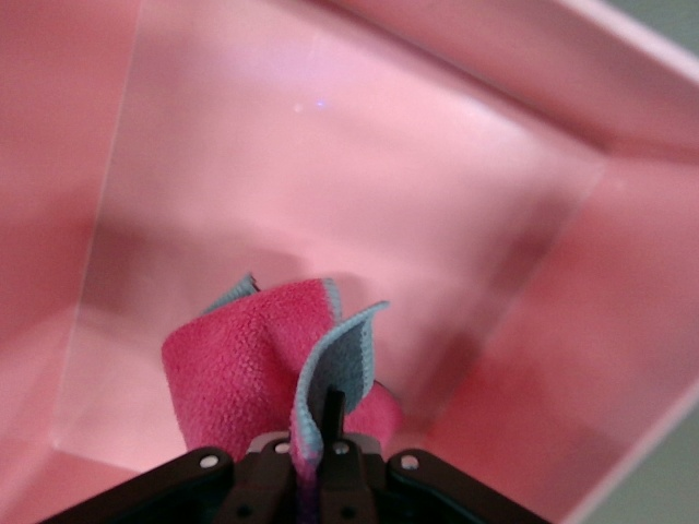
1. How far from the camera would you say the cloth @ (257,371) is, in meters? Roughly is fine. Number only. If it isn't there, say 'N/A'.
0.17
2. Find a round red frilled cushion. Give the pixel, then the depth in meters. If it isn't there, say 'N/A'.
N/A
